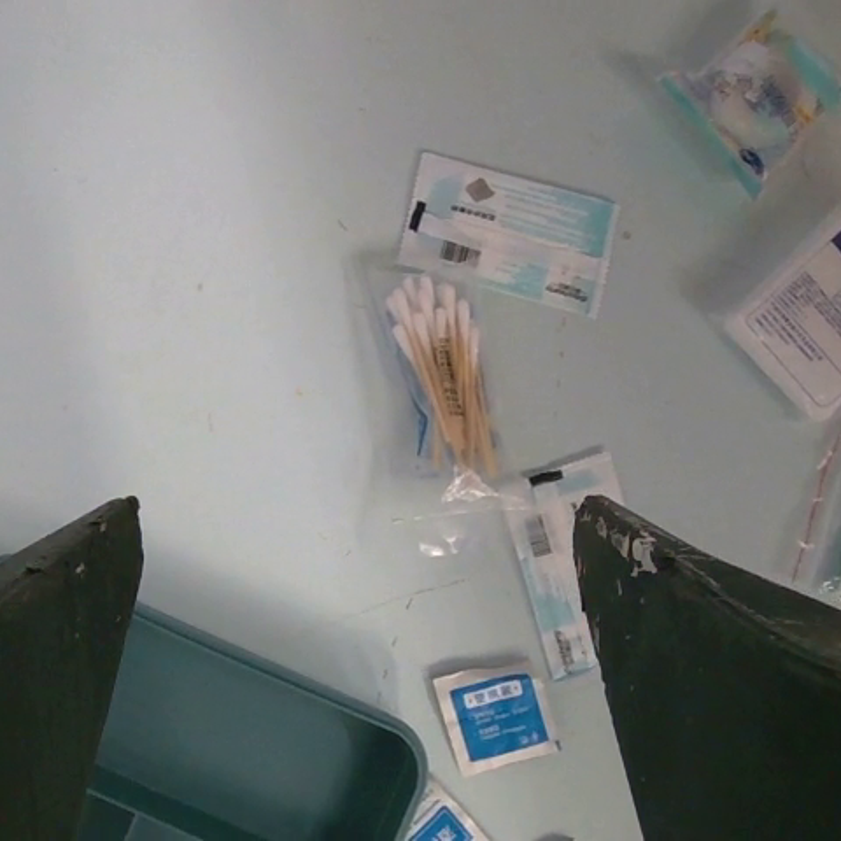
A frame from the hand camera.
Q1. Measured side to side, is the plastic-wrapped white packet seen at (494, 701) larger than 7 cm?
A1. no

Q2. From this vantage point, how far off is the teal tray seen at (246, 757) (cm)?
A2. 34.3 cm

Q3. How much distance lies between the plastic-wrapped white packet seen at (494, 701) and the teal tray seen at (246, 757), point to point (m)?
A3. 0.118 m

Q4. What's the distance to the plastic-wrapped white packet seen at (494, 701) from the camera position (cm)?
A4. 35.1 cm

